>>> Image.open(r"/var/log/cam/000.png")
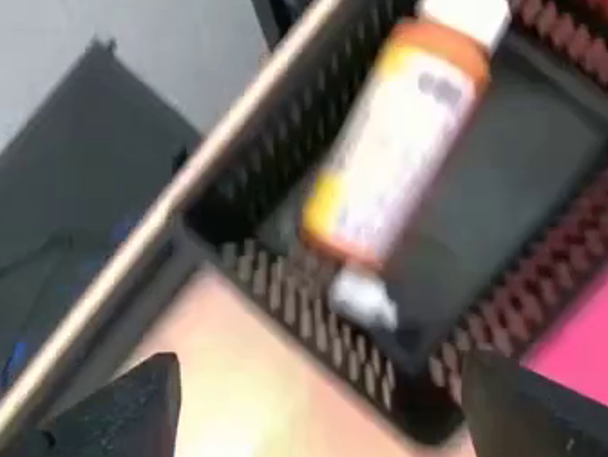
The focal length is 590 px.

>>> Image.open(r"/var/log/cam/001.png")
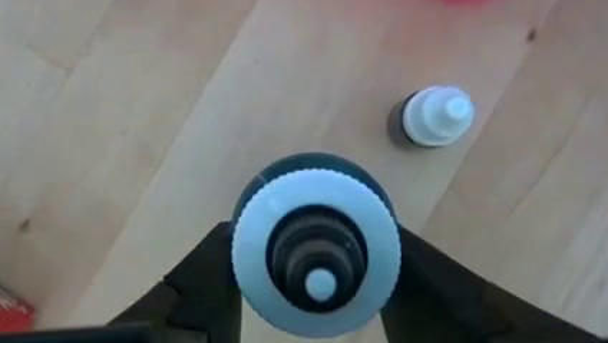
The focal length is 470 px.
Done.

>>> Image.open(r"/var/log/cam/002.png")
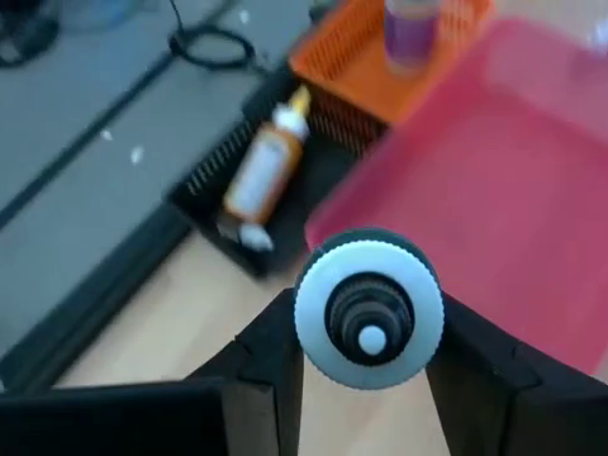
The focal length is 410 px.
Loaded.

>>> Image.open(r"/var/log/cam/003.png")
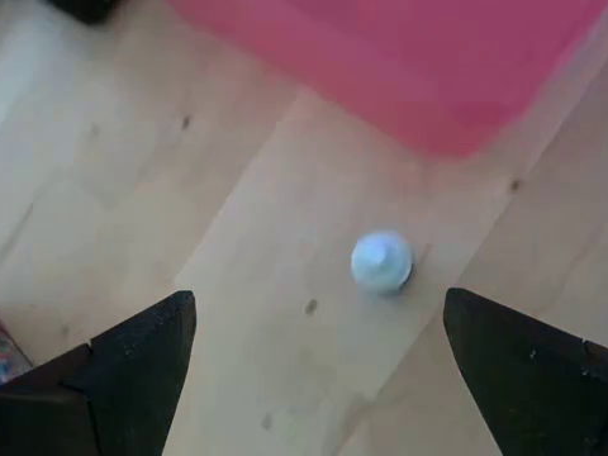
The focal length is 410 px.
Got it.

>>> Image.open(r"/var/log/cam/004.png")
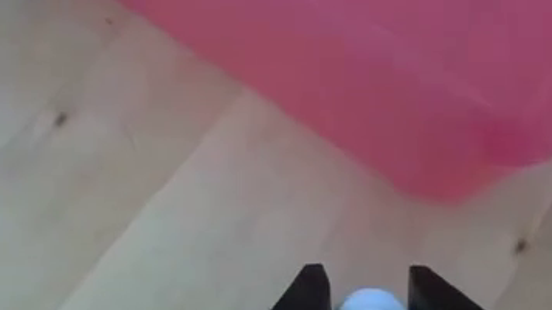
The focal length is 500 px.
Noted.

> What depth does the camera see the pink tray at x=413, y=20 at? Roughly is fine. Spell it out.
Sixteen centimetres.
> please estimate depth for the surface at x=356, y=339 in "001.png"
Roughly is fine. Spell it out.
Seventeen centimetres.
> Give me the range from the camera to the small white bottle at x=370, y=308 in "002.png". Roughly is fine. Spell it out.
Seven centimetres.
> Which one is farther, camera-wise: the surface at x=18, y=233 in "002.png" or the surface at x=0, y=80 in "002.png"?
The surface at x=0, y=80 in "002.png".
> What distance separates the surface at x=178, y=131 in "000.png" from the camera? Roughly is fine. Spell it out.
Sixty centimetres.
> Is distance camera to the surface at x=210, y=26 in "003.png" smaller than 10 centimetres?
No.
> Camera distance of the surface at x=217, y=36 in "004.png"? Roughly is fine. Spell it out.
Fifteen centimetres.
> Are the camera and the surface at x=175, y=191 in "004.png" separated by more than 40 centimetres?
No.
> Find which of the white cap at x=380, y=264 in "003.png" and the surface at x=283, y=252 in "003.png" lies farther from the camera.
The surface at x=283, y=252 in "003.png".
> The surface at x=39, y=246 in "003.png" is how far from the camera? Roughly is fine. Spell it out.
Twenty centimetres.
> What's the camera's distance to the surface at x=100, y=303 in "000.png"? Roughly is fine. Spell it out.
Twenty-two centimetres.
